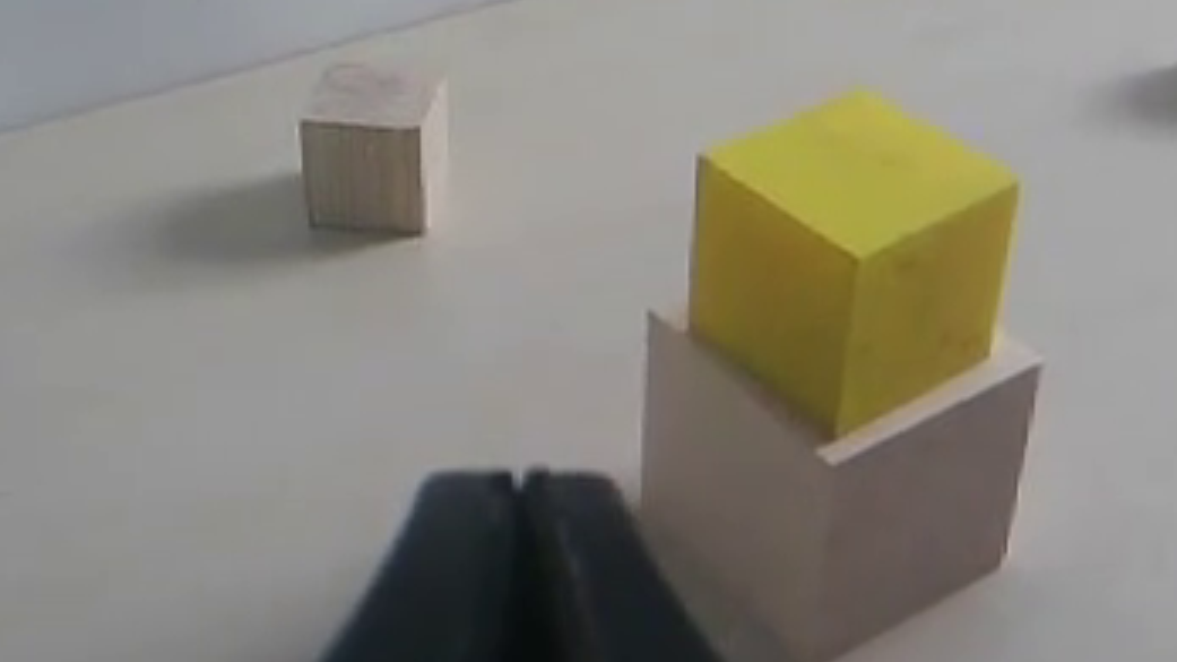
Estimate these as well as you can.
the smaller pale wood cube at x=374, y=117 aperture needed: 6 centimeters
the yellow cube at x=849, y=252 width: 9 centimeters
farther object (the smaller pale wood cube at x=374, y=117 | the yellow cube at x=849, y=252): the smaller pale wood cube
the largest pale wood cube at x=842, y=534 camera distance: 45 centimeters
